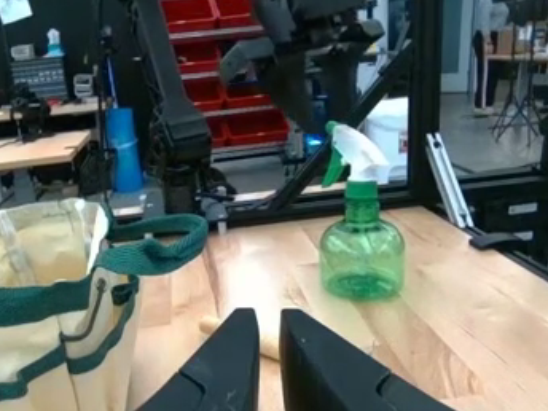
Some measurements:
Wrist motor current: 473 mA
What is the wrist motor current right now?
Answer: The wrist motor current is 473 mA.
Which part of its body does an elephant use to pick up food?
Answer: An elephant uses its trunk to pick up food.
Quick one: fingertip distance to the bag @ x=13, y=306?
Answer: I estimate 0.185 meters.
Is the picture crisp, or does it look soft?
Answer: The picture looks somewhat soft, with little fine detail in the background.
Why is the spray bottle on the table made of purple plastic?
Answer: It isn't purple; it's green.
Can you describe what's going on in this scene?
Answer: A gripper with black fingers is over a light wooden tabletop in what looks like a workshop or lab. A spray bottle and a cloth bag are on the table, with a dark robot arm behind them. Further back there are shelves of red bins and other work surfaces.
